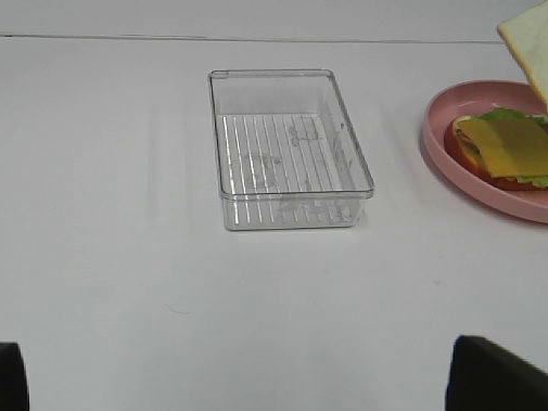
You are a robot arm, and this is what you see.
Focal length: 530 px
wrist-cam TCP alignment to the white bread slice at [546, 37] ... 25.7 cm right / 6.8 cm up
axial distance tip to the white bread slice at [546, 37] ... 36.2 cm
